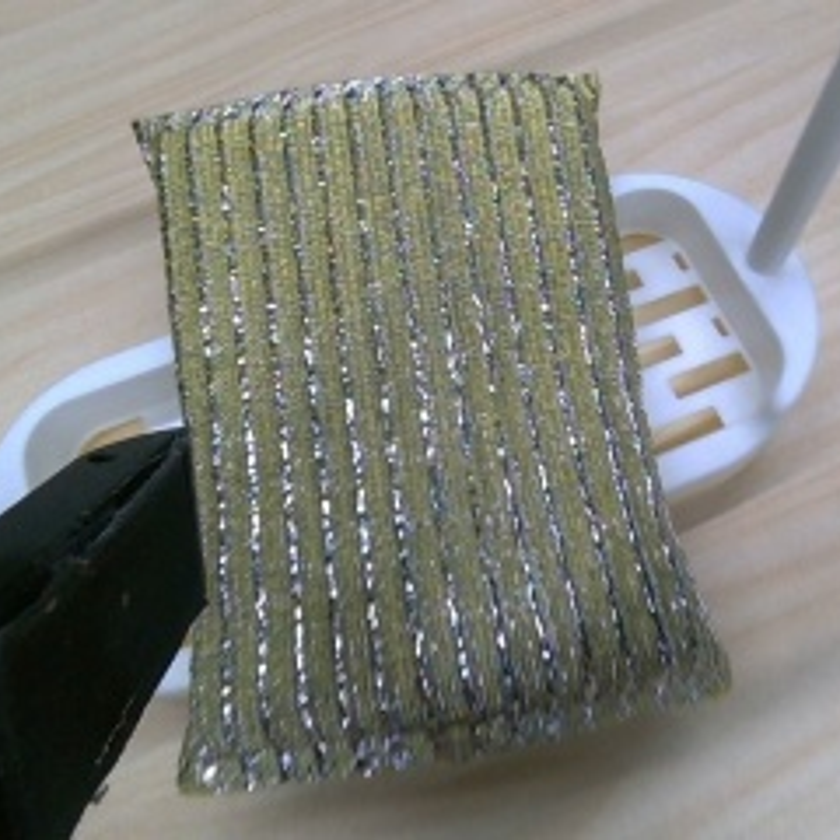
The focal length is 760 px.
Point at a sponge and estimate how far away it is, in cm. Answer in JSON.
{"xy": [421, 421], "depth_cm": 12.9}
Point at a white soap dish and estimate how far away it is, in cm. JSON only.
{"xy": [736, 330], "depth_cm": 16.0}
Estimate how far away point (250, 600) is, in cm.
12.1
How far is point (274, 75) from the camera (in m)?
0.207
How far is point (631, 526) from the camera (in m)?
0.124
